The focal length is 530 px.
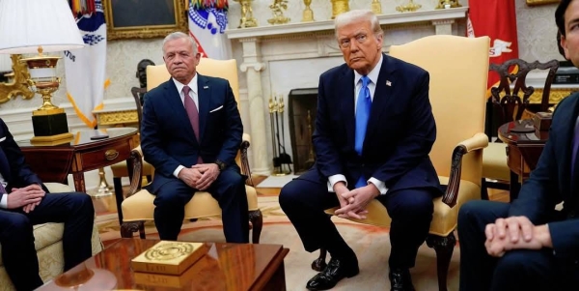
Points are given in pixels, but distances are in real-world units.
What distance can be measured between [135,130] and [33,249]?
4.23 ft

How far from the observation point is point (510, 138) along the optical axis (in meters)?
2.28

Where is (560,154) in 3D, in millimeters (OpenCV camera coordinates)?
(863, 28, 1678)

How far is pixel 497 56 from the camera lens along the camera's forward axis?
4262 millimetres

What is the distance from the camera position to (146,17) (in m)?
5.14

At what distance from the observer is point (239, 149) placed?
3.07 metres

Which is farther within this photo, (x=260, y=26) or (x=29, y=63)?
(x=260, y=26)

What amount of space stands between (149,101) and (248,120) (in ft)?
7.92

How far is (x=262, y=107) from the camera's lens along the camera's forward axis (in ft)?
17.1

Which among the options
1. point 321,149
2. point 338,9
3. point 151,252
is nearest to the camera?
point 151,252

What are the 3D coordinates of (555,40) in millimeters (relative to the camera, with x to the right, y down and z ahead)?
(2192, -867, 4340)

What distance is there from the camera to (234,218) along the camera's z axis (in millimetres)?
2691

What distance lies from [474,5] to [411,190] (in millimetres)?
2549

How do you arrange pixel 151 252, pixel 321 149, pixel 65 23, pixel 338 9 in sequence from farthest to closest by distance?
pixel 338 9
pixel 65 23
pixel 321 149
pixel 151 252

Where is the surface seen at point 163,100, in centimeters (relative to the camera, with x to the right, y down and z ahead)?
(-70, -25, 291)

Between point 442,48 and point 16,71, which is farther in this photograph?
point 16,71

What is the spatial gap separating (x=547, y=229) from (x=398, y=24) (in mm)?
3392

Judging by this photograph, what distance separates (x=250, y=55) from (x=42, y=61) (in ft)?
7.35

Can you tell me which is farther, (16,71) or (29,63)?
(16,71)

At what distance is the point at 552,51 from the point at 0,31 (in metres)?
4.07

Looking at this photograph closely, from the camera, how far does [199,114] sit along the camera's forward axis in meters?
2.93

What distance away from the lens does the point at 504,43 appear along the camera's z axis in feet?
13.9

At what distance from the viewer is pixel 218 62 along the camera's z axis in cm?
338
